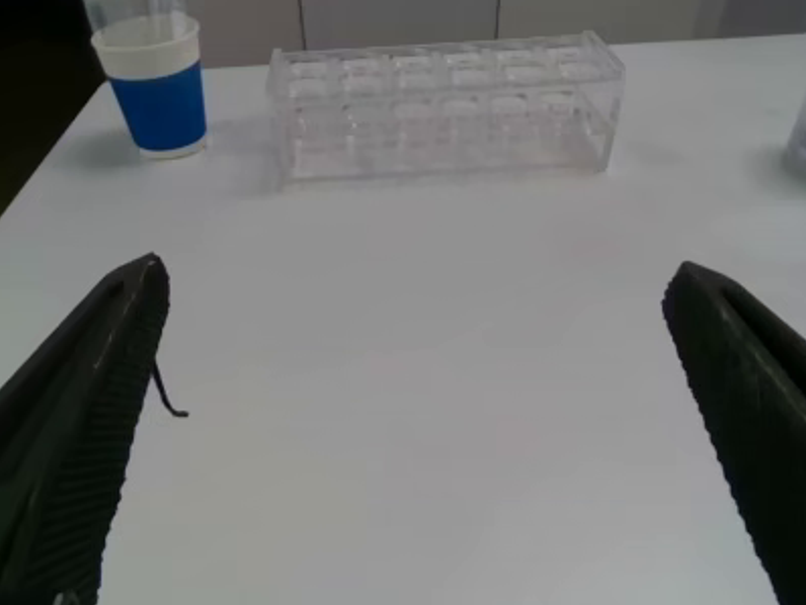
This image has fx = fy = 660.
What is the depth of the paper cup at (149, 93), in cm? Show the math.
Real size ≈ 10.2 cm
Edges: (143, 16), (155, 155)
Apparent size = √((155 − 143)² + (155 − 16)²) = 140 px
Depth = focal length × real size ÷ apparent size = 660 × 10.2 ÷ 140 = 48.1 cm
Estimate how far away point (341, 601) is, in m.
0.25
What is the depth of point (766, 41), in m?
0.63
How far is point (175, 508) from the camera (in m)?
0.28
